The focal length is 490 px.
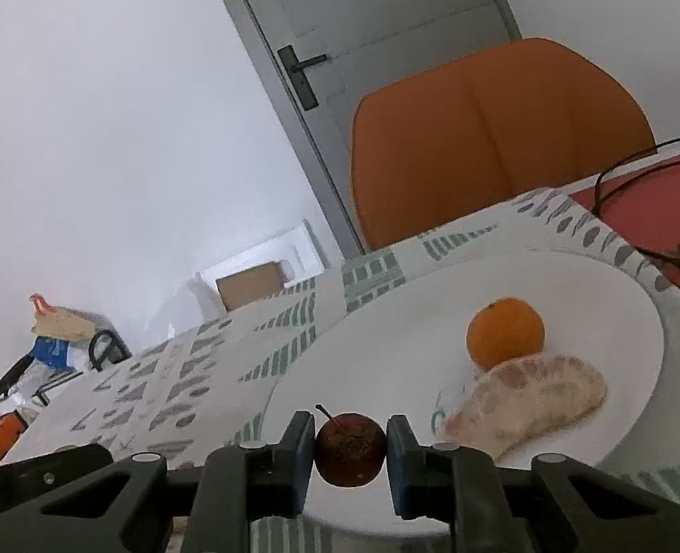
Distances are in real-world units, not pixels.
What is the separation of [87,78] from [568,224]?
5.929ft

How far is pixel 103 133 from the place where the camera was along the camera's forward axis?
5.437 ft

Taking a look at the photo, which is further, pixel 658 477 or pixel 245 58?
pixel 245 58

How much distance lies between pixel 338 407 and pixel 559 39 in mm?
1416

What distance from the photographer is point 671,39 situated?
0.741 m

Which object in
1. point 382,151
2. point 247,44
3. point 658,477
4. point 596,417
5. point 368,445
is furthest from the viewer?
point 247,44

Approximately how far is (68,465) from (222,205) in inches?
65.70

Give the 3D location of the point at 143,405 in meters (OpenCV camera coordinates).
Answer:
(-0.188, 0.120, 0.433)

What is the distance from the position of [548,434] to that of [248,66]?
1645mm

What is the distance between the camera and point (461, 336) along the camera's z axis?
0.292 metres

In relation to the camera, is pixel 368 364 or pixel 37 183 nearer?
pixel 368 364

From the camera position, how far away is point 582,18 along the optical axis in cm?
105.5

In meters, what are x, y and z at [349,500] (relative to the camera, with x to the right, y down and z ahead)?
(0.004, 0.096, 0.197)

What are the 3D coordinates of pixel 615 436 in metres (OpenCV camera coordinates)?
(0.099, 0.056, 0.150)

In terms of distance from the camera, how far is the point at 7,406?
1.733 metres

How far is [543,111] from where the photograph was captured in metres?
0.698

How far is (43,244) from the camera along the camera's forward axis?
1.810 meters

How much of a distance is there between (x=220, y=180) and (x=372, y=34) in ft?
2.433

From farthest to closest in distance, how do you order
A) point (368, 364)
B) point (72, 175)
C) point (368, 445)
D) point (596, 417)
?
point (72, 175) → point (368, 364) → point (596, 417) → point (368, 445)

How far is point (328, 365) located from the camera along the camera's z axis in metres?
0.296

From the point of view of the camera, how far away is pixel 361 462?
116 millimetres

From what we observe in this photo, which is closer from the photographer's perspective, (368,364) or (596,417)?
(596,417)

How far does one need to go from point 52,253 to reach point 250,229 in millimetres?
887
